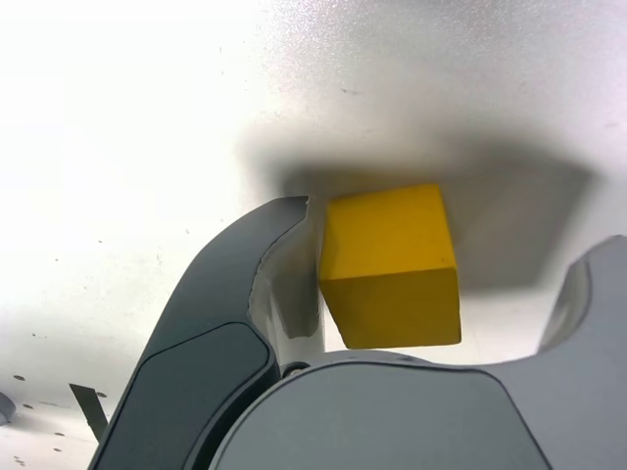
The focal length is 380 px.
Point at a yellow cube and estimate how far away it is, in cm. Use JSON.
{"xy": [388, 268], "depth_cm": 10.9}
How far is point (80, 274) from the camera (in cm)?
19.6
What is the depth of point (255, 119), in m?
0.125
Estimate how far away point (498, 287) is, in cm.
16.6
